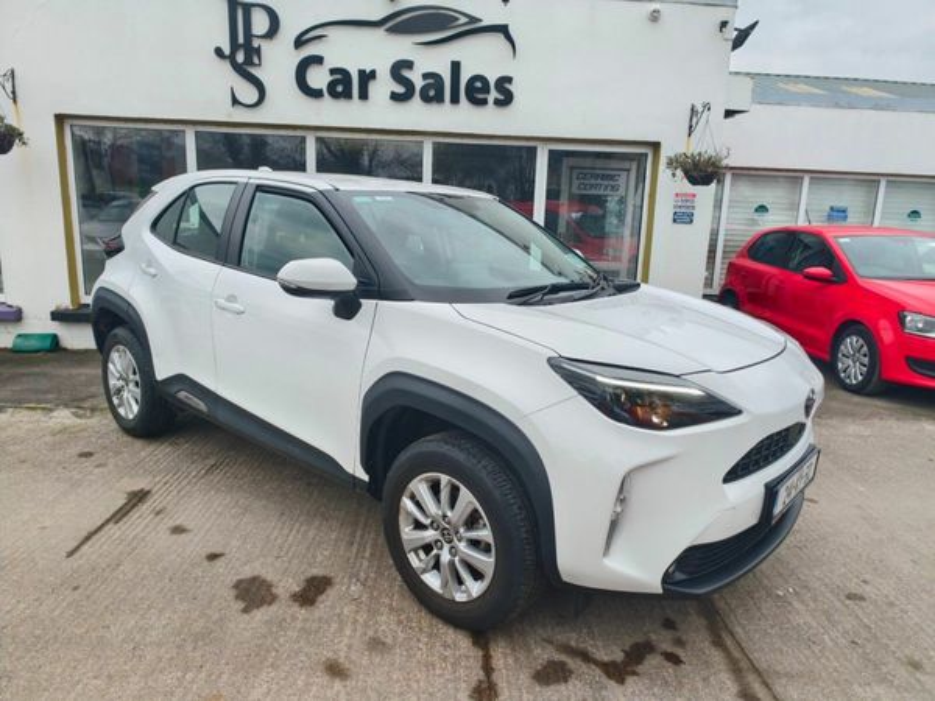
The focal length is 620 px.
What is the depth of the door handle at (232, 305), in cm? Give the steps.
Edges: (214, 300), (245, 310)
True span ≈ 14.8 cm
Span in the image = √((245 − 214)² + (310 − 300)²) = 33 px
Distance = focal length × true span / span in the image = 620 × 14.8 / 33 = 278.1 cm
